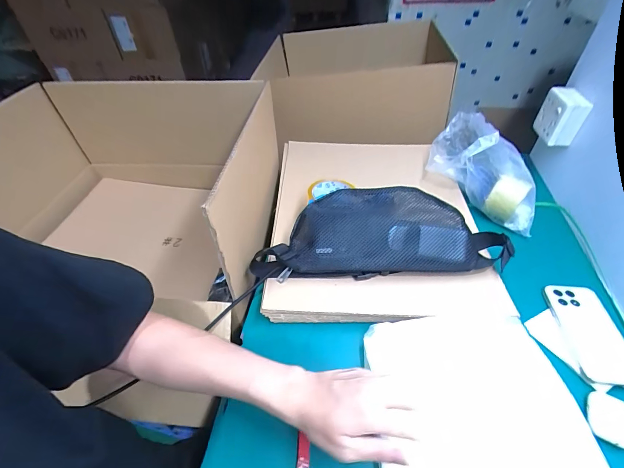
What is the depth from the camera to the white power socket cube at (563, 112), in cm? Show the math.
Edges: (577, 90), (544, 143)
Actual size parallel to the image plane ≈ 12.8 cm
Size in pixels = √((577 - 544)² + (143 - 90)²) = 62 px
Focal length ≈ 330 px
Depth = focal length × actual size / size in pixels = 330 × 12.8 / 62 = 68.1 cm
